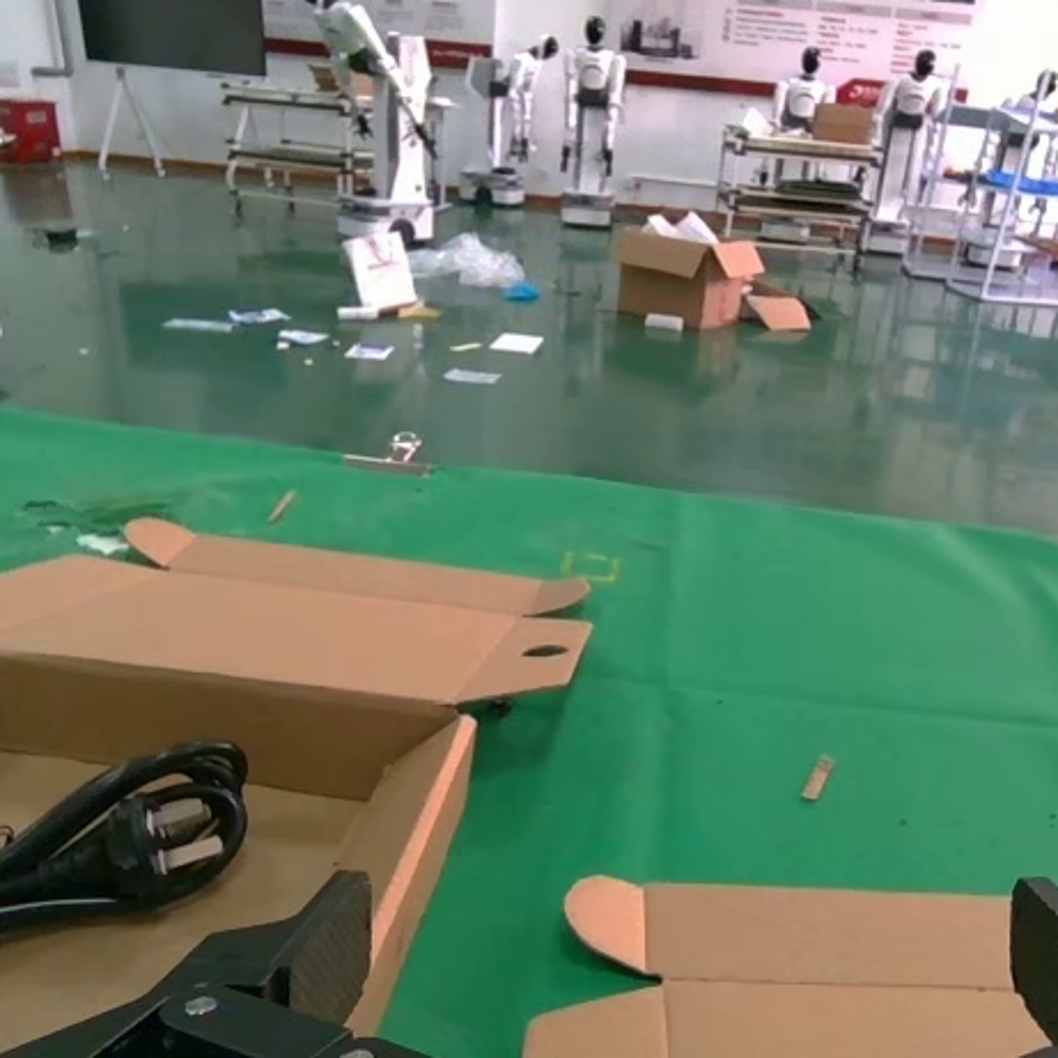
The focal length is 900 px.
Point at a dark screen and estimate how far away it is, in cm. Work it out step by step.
Location: (164, 8)
Edge pixels: (81, 17), (262, 17)
Size in the image = 262 - 81 = 181 px
True size ≈ 109.5 cm
Distance = focal length · true size / size in the image = 900 · 109.5 / 181 = 544.5 cm
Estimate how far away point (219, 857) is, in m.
0.342
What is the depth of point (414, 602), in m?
0.555
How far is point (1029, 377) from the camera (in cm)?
401.5
